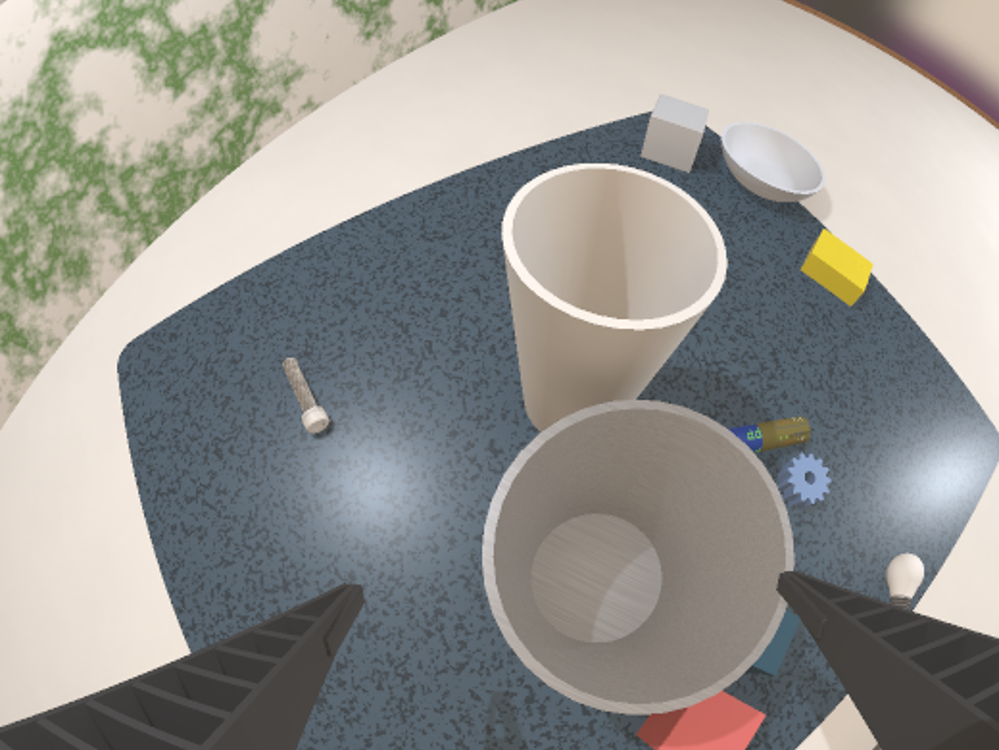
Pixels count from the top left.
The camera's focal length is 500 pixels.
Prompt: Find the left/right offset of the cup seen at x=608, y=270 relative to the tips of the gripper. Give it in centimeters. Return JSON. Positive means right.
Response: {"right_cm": 2.0}

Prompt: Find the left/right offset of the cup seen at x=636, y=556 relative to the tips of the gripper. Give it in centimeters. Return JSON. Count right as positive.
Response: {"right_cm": 3.4}

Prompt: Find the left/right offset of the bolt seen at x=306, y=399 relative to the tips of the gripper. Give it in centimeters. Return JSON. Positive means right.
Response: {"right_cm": -12.2}

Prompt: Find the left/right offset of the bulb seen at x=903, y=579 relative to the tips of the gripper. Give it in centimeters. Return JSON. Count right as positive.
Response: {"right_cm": 17.5}

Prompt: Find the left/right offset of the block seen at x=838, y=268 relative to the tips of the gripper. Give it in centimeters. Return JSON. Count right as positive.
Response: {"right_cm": 18.9}

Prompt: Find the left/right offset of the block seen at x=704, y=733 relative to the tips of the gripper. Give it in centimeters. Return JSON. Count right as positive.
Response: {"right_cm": 5.3}

